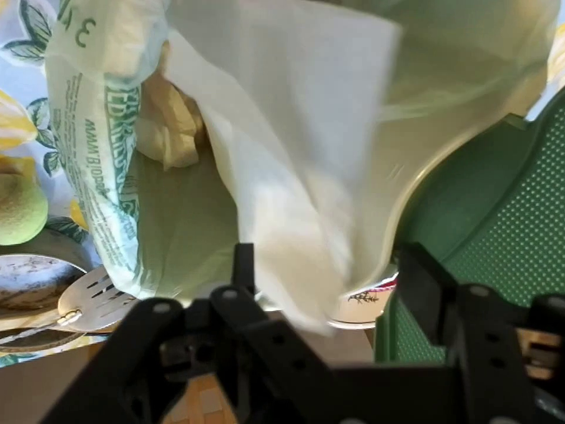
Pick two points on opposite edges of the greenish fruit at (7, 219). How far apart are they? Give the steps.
Actual size ≈ 6.5 cm
Endpoints: (7, 174), (7, 245)
Apparent size = 245 − 174 = 71 px
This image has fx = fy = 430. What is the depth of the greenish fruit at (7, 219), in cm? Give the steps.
Depth = focal length × actual size ÷ apparent size = 430 × 6.5 ÷ 71 = 39.4 cm
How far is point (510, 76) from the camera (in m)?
0.212
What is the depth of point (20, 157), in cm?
41.7
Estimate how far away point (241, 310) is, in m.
0.115
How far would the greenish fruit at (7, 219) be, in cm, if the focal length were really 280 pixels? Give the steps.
Depth = focal length × actual size ÷ apparent size = 280 × 6.5 ÷ 71 = 25.6 cm
